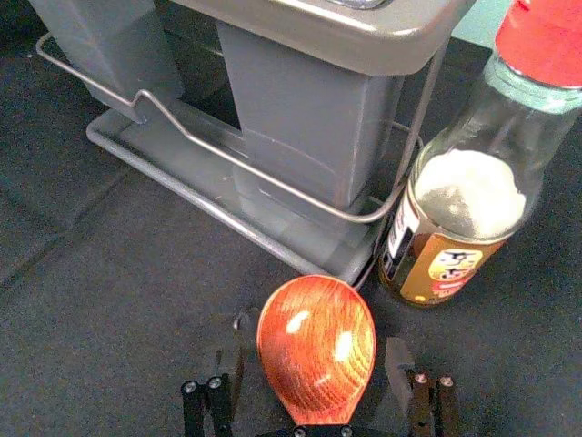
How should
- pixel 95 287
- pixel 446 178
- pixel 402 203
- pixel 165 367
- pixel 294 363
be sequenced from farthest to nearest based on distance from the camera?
pixel 95 287 → pixel 165 367 → pixel 294 363 → pixel 402 203 → pixel 446 178

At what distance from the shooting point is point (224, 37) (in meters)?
0.125

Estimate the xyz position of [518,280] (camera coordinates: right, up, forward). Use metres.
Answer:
(0.136, -0.037, 0.211)

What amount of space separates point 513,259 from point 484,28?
22.5cm

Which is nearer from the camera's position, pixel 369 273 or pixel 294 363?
pixel 294 363

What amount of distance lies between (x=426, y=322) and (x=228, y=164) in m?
0.164

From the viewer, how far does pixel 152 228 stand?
0.786 feet

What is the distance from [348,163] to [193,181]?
14.2 centimetres

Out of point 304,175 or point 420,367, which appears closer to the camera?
point 304,175

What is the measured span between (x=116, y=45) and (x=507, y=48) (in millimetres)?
189

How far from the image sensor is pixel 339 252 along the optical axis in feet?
0.711

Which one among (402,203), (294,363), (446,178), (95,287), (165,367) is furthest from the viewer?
(95,287)

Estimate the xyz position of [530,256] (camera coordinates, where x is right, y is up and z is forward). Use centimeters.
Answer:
(14.7, -2.3, 21.7)

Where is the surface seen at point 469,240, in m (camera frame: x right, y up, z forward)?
(0.069, -0.008, 0.136)

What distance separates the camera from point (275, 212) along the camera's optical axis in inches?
9.25

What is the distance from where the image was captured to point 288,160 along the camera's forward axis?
16.4 centimetres

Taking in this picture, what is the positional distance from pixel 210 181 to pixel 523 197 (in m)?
0.186

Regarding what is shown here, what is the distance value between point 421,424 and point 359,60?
0.378ft

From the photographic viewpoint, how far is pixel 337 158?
14.2cm

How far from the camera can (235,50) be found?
4.99 inches

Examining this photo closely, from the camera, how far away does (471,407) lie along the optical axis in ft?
0.612

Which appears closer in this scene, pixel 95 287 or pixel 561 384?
pixel 561 384

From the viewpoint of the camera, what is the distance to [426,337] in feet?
0.660
